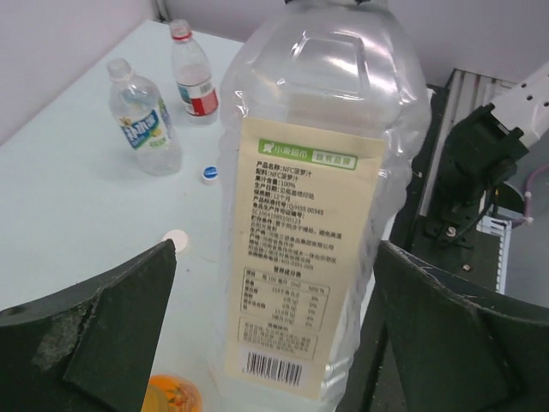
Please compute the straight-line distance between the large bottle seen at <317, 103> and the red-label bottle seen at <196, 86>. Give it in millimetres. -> 504mm.
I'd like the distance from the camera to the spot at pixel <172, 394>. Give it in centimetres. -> 31.6cm.
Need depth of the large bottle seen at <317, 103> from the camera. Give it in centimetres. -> 11.5cm.
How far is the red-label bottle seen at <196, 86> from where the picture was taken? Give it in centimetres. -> 56.4cm.
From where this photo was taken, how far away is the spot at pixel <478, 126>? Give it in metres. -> 0.413m.
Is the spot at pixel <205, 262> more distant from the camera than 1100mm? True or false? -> False.
